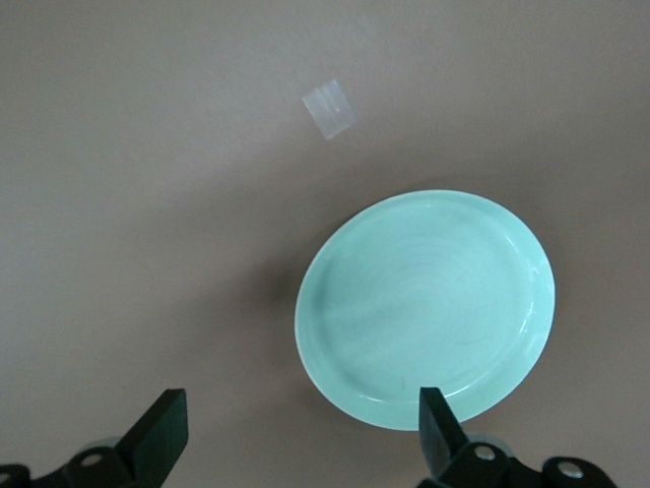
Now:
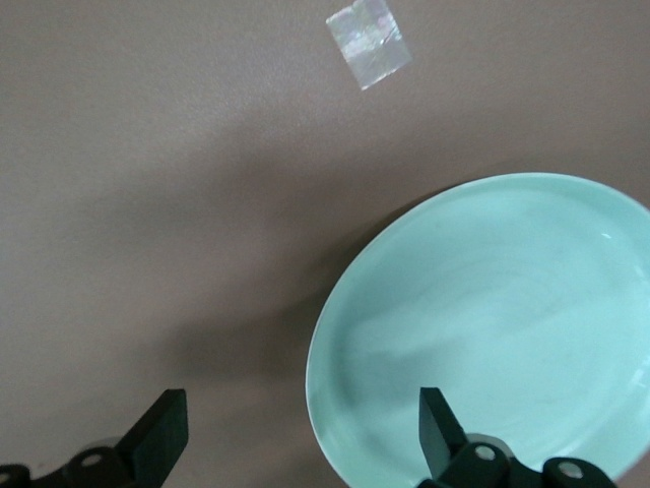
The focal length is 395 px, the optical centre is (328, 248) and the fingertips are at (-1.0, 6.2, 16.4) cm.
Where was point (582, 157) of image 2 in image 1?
[472, 176]
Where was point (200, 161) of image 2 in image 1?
[224, 186]
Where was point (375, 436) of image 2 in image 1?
[350, 373]
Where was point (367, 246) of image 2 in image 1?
[330, 238]
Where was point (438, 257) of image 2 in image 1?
[380, 245]
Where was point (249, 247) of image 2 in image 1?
[256, 240]
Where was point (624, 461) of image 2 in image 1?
[517, 382]
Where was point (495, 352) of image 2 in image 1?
[425, 309]
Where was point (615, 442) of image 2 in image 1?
[512, 370]
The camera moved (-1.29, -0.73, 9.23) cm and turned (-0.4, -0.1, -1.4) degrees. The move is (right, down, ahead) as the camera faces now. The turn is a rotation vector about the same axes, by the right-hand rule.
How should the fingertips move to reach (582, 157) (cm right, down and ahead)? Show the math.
In image 1: (472, 176)
Lens distortion: small
With the camera's turn undone = (472, 176) rotated by (0.4, 0.1, 1.4) degrees = (475, 177)
Shift in x = 475 - 582 = -107 px
Pixels from centre = 475 - 328 = 147 px
Depth = (focal length * move right - pixels from centre * move ahead) / shift = (395 * (-1.29) - 147 * 9.23) / (-107) = (-509.55 - 1356.81) / (-107) = -1866.36 / (-107) = 17.4 cm
Right of the camera: about 11.3 cm
Down from the camera: about -4.1 cm
Offset = (right, down, depth) - fingertips = (11.3, -4.1, 17.4) - (-1.0, 6.2, 16.4) = (12.3, -10.3, 1.0) cm
Between the fingers? no
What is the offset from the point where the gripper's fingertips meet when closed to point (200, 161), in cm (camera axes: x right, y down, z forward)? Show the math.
In image 1: (224, 186)
Lens distortion: small
With the camera's turn undone = (224, 186) rotated by (0.4, 0.1, 1.4) degrees = (226, 181)
Shift in x = 226 - 200 = 26 px
Pixels from centre = 226 - 328 = -102 px
Depth = (focal length * move right - pixels from centre * move ahead) / shift = (395 * (-1.29) - (-102) * 9.23) / 26 = (-509.55 - (-941.46)) / 26 = 431.91 / 26 = 16.6 cm
Right of the camera = (x - centre x) * depth / focal length = (200 - 328) * 16.6 / 395 = -5.4 cm
Down from the camera = (y - centre y) * depth / focal length = (161 - 248) * 16.6 / 395 = -3.7 cm
Offset = (right, down, depth) - fingertips = (-5.4, -3.7, 16.6) - (-1.0, 6.2, 16.4) = (-4.4, -9.9, 0.2) cm
Between the fingers? no
